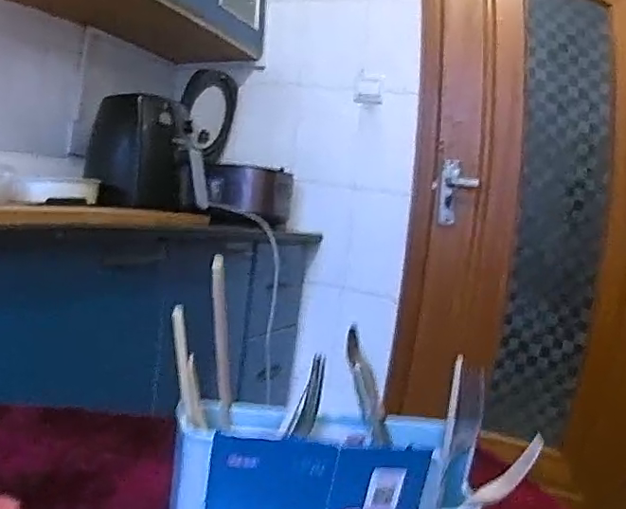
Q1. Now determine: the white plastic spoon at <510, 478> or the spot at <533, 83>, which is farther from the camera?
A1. The spot at <533, 83>.

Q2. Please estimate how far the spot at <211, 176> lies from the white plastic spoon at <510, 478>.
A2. 1.331 m.

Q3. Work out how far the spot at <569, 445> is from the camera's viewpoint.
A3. 1.514 m.

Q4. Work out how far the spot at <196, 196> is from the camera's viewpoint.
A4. 1.300 m.

